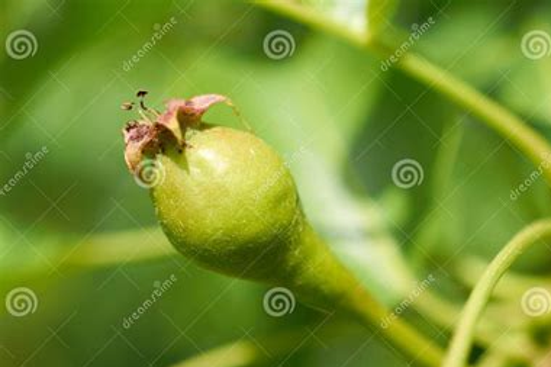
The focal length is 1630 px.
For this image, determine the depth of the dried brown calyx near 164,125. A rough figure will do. 8 inches
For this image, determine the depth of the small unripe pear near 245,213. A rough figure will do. 8 inches
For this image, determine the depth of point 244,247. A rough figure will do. 8 inches
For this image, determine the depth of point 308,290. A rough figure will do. 8 inches
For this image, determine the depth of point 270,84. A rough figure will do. 10 inches
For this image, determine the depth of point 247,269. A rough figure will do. 8 inches
